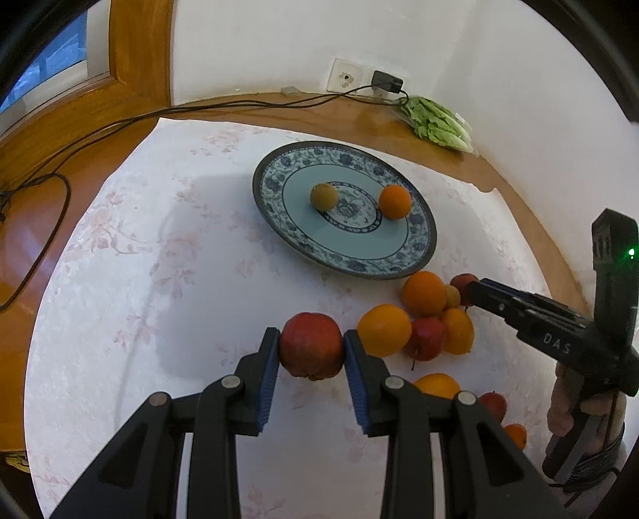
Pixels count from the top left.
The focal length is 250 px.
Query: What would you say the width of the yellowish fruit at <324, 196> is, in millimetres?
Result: 24
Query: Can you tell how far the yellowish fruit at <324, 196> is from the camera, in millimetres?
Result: 193
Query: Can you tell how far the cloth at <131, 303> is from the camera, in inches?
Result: 5.2
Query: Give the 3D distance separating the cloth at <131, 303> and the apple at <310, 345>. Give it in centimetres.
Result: 12.2
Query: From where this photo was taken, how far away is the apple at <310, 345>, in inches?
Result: 4.1
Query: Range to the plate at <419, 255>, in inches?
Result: 7.7
